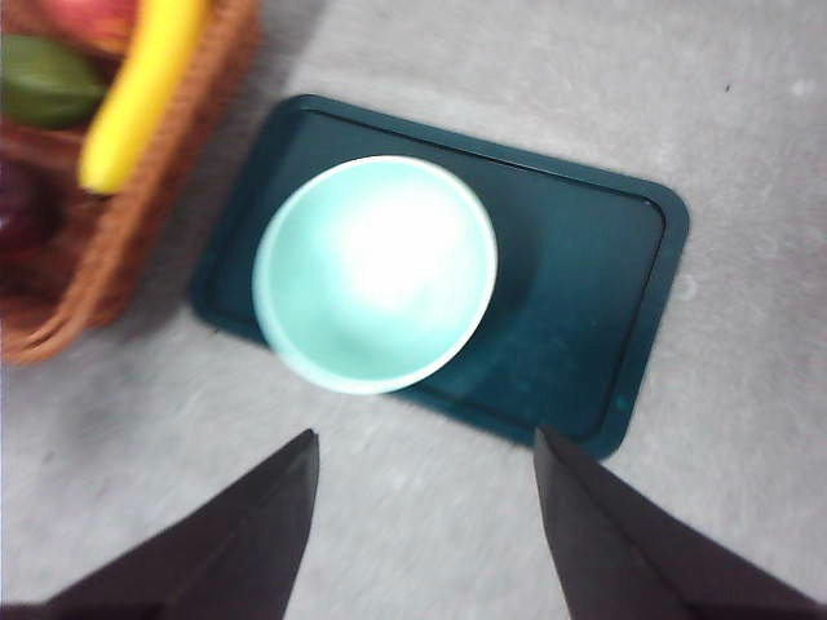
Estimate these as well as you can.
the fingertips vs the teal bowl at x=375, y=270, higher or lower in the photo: Lower.
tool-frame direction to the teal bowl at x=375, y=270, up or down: Down.
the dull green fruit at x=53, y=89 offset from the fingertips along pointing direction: 276 millimetres.
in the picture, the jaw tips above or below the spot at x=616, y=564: Above.
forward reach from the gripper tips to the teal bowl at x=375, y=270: 225 millimetres.
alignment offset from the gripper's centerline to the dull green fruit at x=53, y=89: Left 226 millimetres, then up 68 millimetres.
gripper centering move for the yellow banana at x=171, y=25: Left 150 millimetres, then up 103 millimetres.
